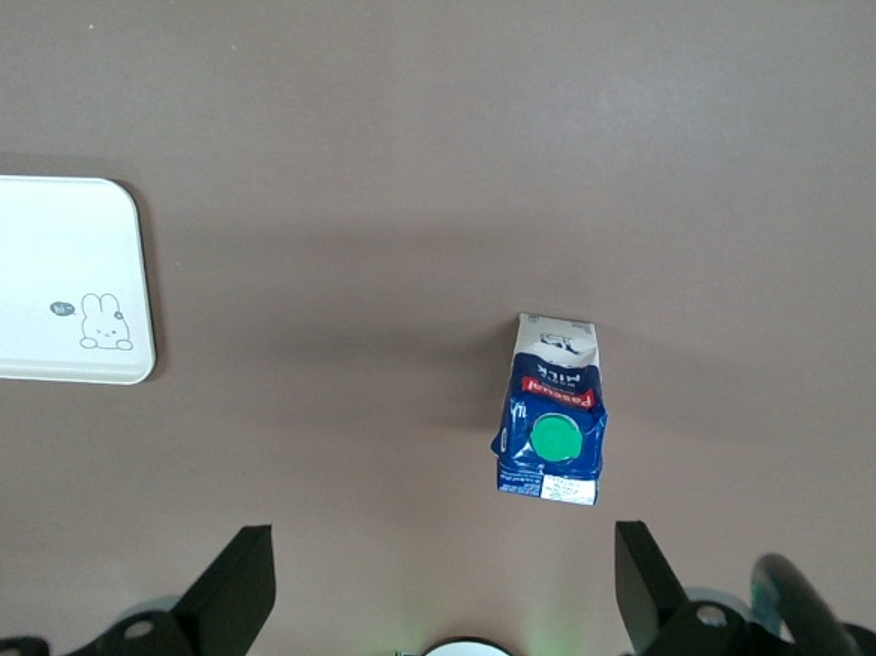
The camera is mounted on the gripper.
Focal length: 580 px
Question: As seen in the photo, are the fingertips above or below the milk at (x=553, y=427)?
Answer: Below

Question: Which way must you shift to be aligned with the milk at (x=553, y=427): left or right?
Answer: Right

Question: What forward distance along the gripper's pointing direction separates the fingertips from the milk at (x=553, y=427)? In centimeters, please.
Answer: 23.2 cm

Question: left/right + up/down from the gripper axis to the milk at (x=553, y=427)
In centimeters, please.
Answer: Right by 6.2 cm, then down by 4.1 cm

